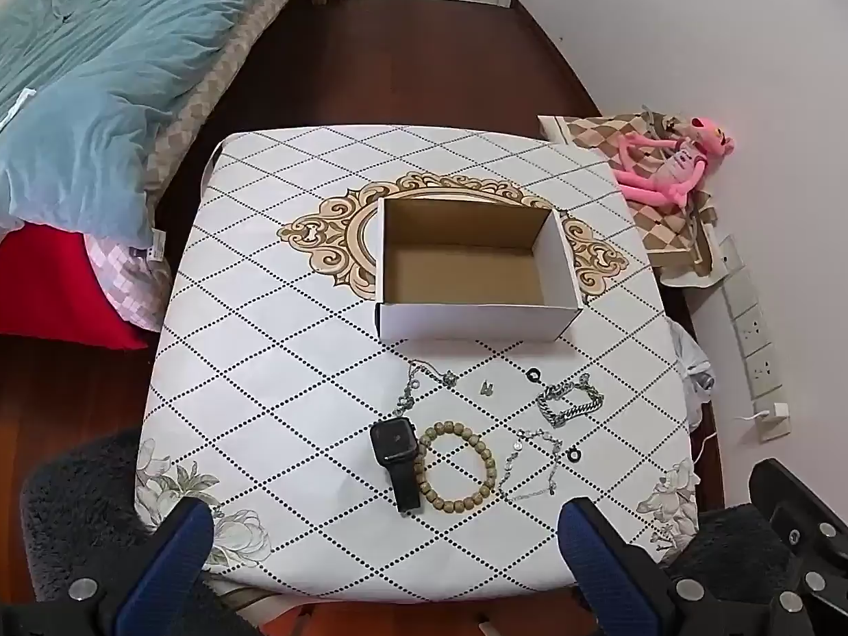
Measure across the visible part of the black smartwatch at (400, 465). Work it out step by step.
Physical size ≈ 7.7 cm
Opposite edges: (388, 419), (413, 510)
Apparent size = √((413 − 388)² + (510 − 419)²) = 94 px
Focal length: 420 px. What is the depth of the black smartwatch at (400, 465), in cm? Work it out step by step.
Depth = focal length × physical size ÷ apparent size = 420 × 7.7 ÷ 94 = 34.4 cm
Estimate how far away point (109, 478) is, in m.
0.332
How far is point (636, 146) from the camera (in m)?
0.779
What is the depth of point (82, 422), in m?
0.812
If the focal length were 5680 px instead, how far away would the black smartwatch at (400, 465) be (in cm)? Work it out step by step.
Depth = focal length × physical size ÷ apparent size = 5680 × 7.7 ÷ 94 = 465.3 cm
